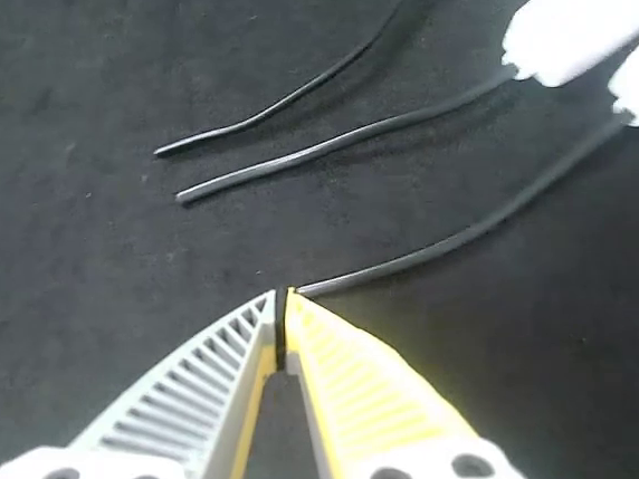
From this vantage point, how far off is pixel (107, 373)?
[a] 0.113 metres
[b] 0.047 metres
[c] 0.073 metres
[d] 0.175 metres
[d] 0.175 metres
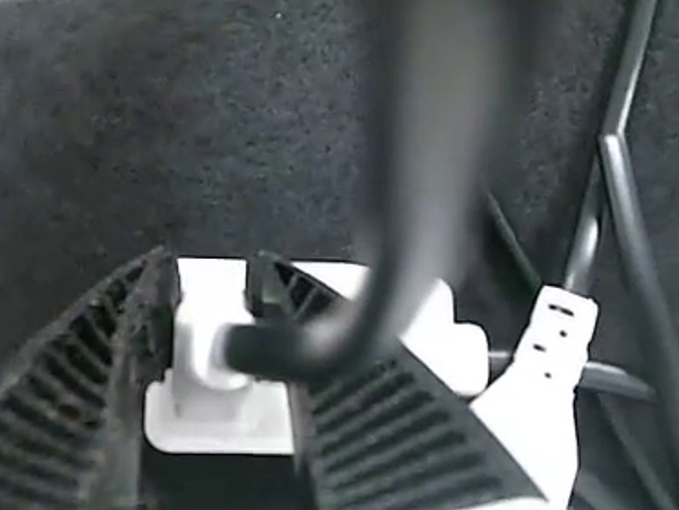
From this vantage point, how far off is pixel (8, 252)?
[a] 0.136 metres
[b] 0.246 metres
[a] 0.136 metres
